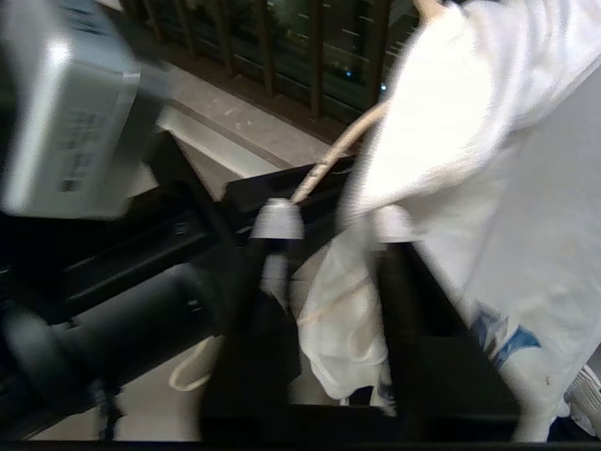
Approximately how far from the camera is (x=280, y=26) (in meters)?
0.779

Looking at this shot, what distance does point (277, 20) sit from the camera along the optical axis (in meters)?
0.773

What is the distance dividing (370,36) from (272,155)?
0.352m

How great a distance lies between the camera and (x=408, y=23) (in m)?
0.599

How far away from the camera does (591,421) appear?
22.10 inches

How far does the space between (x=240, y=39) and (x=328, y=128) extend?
11.04 inches

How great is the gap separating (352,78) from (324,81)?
0.219ft

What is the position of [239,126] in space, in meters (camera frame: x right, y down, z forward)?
(-0.145, -0.234, 0.969)

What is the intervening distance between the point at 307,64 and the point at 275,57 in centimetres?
8.4

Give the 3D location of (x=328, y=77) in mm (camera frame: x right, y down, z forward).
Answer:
(54, -288, 796)

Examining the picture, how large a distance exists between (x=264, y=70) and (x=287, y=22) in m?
0.133

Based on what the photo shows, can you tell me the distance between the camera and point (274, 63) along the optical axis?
860 millimetres

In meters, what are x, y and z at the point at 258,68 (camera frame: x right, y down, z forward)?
(-0.096, -0.358, 0.931)

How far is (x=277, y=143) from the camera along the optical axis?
930 mm

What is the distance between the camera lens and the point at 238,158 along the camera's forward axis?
3.672 feet

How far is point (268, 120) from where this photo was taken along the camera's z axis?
96.5 cm

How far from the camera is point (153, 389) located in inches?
36.26
